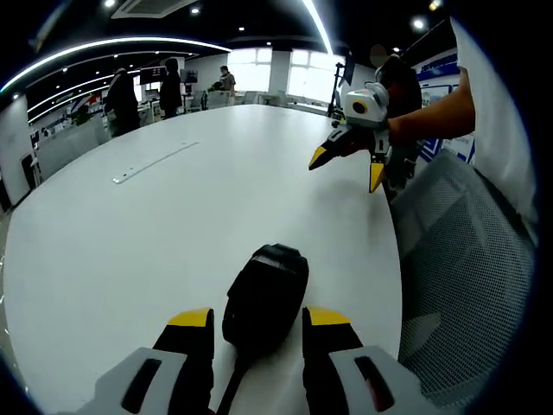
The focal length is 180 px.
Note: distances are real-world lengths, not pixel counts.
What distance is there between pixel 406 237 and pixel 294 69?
5.928 m

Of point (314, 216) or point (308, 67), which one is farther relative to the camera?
point (308, 67)

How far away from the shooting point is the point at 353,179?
0.434 metres

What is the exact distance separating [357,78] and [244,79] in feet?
11.520

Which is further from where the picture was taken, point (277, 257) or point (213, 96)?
point (213, 96)

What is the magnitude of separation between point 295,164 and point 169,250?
35.8 cm

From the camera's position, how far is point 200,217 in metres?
0.266

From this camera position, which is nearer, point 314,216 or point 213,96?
point 314,216

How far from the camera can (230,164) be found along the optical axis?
415 millimetres

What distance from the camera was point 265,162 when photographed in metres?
0.439

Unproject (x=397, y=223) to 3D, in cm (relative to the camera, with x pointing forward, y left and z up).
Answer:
(32.2, -27.6, -1.1)

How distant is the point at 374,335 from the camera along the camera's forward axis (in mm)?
148

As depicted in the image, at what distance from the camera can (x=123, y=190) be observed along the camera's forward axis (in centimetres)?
30.2

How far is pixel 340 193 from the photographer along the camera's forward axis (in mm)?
366

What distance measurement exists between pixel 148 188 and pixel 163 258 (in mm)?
195

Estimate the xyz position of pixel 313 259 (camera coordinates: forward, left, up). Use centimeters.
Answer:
(22.7, -5.8, -5.4)

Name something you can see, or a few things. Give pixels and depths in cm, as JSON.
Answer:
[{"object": "tape measure", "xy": [266, 298], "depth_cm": 10.1}]

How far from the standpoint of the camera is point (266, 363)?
0.420ft
